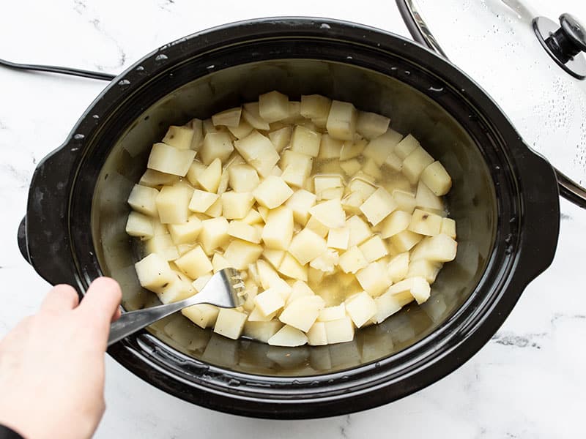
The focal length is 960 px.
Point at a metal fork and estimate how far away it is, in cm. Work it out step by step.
Location: (210, 293)
Opposite edges: (110, 331), (242, 282)
Span in pixels = sqrt((242 - 110)**2 + (331 - 282)**2) = 141 px
Actual span ~ 10.4 cm
Depth = focal length * actual span / span in pixels = 960 * 10.4 / 141 = 70.8 cm
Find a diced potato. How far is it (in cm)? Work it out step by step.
Location: (170, 159)
Opposite edges: (149, 156), (192, 161)
Span in pixels = sqrt((192 - 149)**2 + (161 - 156)**2) = 43 px
Actual span ~ 3.4 cm
Depth = focal length * actual span / span in pixels = 960 * 3.4 / 43 = 75.9 cm
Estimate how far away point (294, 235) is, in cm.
76.4
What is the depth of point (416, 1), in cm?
72.7
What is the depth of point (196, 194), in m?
0.755
